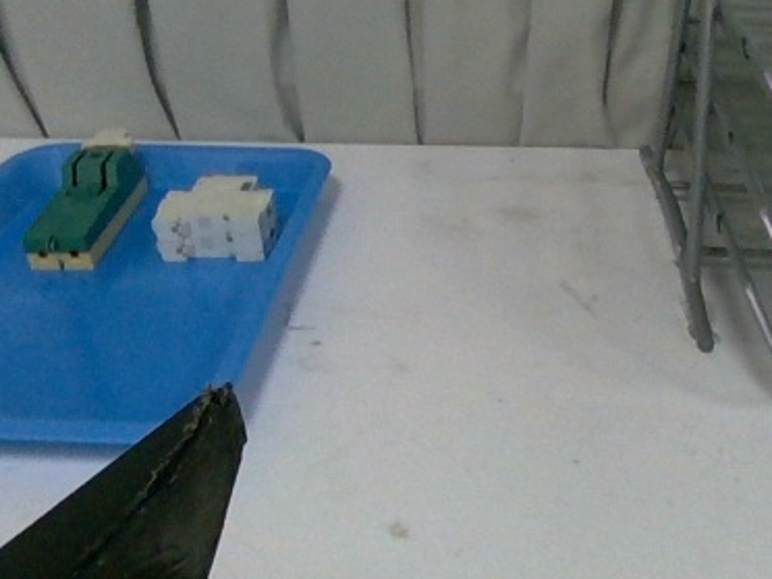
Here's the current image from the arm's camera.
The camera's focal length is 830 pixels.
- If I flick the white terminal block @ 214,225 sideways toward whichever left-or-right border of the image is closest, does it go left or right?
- Left.
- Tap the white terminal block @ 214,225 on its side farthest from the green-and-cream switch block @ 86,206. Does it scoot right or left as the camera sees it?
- Left.
